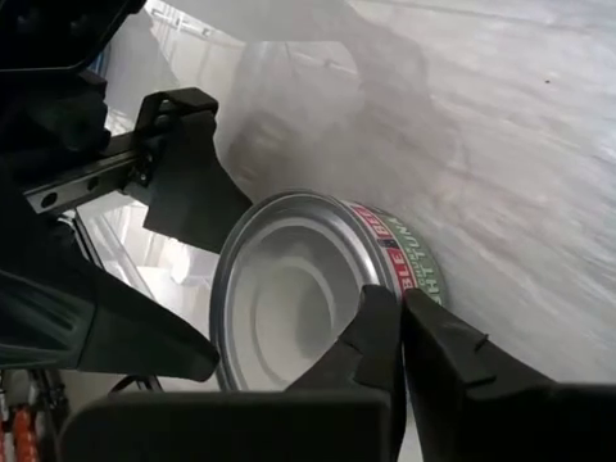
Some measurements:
the silver tin at column 316, row 244 z-depth ... 12 cm
the silver tin at column 316, row 244 L/R ... Left
